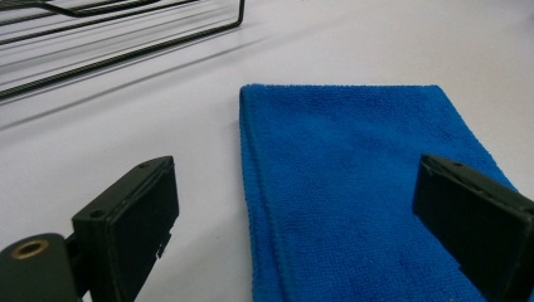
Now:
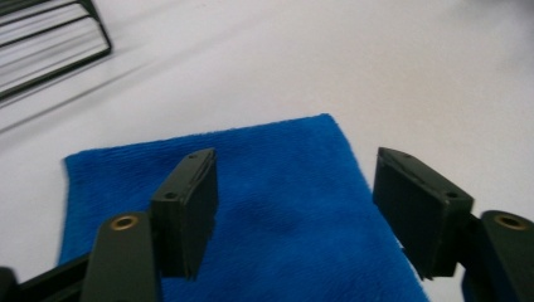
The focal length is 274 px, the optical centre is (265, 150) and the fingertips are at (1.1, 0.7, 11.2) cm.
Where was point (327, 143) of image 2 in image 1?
[440, 106]
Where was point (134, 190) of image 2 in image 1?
[291, 121]
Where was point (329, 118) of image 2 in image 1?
[438, 88]
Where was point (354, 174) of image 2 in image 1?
[466, 130]
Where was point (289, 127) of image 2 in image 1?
[409, 90]
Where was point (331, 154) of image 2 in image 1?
[444, 115]
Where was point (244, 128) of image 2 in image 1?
[374, 86]
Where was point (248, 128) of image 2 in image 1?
[377, 87]
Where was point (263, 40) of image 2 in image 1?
[362, 31]
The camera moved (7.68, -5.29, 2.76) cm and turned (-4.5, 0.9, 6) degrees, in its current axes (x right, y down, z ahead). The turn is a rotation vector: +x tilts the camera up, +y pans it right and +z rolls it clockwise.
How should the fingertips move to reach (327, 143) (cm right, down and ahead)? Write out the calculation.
Match in image 1: (440, 106)
Lens distortion: small
With the camera's turn undone = (440, 106) rotated by (4.5, -0.9, -6) degrees = (430, 66)
Parallax in x = 430 - 327 = 103 px
Pixels from centre = 430 - 265 = 165 px
Depth = (focal length * move right - pixels from centre * move ahead) / parallax = (274 * 7.68 - 165 * 2.76) / 103 = (2104.32 - 455.4) / 103 = 1648.92 / 103 = 16.0 cm
Right of the camera = (x - centre x) * depth / focal length = (327 - 265) * 16.0 / 274 = 3.6 cm
Down from the camera = (y - centre y) * depth / focal length = (143 - 150) * 16.0 / 274 = -0.4 cm
Offset = (right, down, depth) - fingertips = (3.6, -0.4, 16.0) - (1.1, 0.7, 11.2) = (2.5, -1.1, 4.8) cm
If I closed now, would that point be between the fingertips? no
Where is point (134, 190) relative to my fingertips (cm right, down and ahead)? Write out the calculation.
Match in image 1: (291, 121)
Lens distortion: small
With the camera's turn undone = (291, 121) rotated by (4.5, -0.9, -6) degrees = (283, 97)
Parallax in x = 283 - 134 = 149 px
Pixels from centre = 283 - 265 = 18 px
Depth = (focal length * move right - pixels from centre * move ahead) / parallax = (274 * 7.68 - 18 * 2.76) / 149 = (2104.32 - 49.68) / 149 = 2054.64 / 149 = 13.8 cm
Right of the camera = (x - centre x) * depth / focal length = (134 - 265) * 13.8 / 274 = -6.6 cm
Down from the camera = (y - centre y) * depth / focal length = (190 - 150) * 13.8 / 274 = 2.0 cm
Offset = (right, down, depth) - fingertips = (-6.6, 2.0, 13.8) - (1.1, 0.7, 11.2) = (-7.7, 1.3, 2.6) cm
If I closed now, would that point be between the fingertips? no
